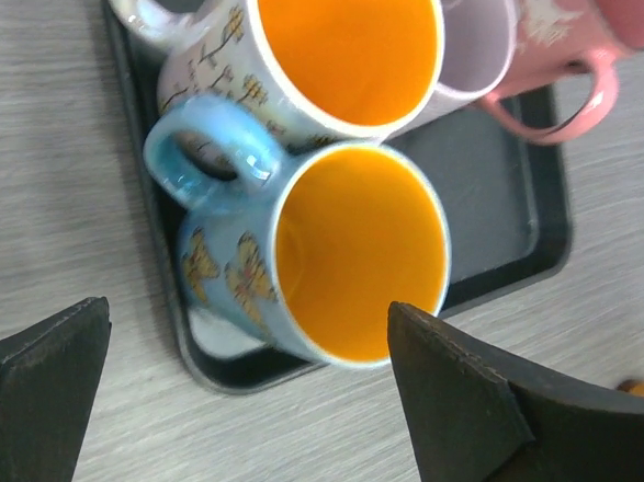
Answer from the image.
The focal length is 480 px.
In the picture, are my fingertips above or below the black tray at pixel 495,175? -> below
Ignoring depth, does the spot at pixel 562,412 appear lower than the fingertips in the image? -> yes
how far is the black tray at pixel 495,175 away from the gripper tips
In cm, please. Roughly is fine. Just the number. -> 31
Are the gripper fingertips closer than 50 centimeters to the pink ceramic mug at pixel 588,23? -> yes
